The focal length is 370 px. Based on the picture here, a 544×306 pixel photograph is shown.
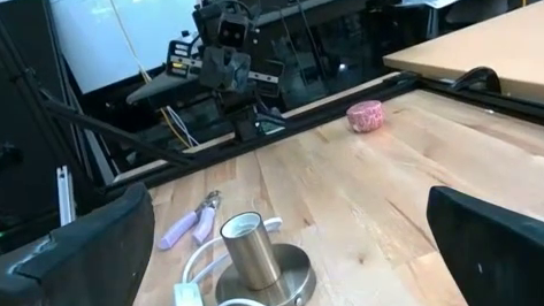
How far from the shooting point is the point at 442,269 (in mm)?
329

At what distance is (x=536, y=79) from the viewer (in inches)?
23.70

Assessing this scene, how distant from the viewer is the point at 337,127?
742 mm

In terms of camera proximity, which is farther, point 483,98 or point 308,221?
point 483,98

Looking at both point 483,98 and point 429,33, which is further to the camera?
point 429,33

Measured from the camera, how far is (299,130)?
2.603 ft

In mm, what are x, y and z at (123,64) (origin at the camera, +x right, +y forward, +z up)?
(-1332, 3257, 790)

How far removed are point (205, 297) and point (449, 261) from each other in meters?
0.343

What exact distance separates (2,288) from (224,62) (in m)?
0.534

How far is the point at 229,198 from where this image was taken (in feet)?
1.982

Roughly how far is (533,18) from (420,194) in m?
0.827

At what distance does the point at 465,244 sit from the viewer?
0.092 m

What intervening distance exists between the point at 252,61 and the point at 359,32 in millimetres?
2711

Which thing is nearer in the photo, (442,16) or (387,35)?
(442,16)

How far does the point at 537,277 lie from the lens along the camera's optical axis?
0.072 metres

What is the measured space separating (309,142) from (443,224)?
0.621 metres

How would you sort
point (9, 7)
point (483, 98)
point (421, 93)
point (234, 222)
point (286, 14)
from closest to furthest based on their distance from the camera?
point (234, 222)
point (483, 98)
point (421, 93)
point (286, 14)
point (9, 7)

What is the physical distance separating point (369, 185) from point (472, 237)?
415mm

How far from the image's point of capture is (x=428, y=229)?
1.249 feet

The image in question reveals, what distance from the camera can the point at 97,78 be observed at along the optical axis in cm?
325.2

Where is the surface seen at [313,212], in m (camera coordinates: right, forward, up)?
(0.052, 0.481, -0.075)

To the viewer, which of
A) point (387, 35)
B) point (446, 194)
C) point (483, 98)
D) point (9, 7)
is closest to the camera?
point (446, 194)

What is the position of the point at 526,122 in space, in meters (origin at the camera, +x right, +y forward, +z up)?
(0.342, 0.511, 0.041)
